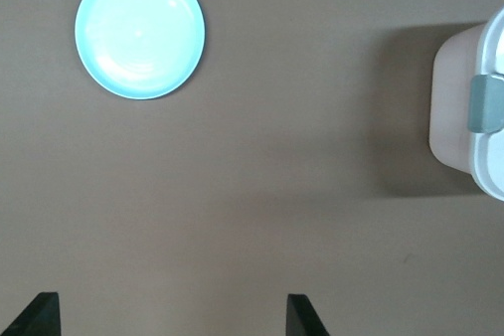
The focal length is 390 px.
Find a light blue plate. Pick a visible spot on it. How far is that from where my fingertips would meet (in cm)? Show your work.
Where the fingertips would meet: at (172, 315), depth ≈ 16.4 cm
Light blue plate: at (139, 27), depth ≈ 55.6 cm
Ahead = object depth - fingertip depth = 55.6 - 16.4 = 39.2 cm
Right of the fingertips ≈ -7.3 cm
Down from the fingertips ≈ -26.9 cm
Straight-line distance = √(ahead² + right² + down²) = √(39.2² + (-7.3)² + (-26.9)²) = 48.1 cm
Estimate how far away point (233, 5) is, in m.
0.556
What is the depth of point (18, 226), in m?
0.619
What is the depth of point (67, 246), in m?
0.624
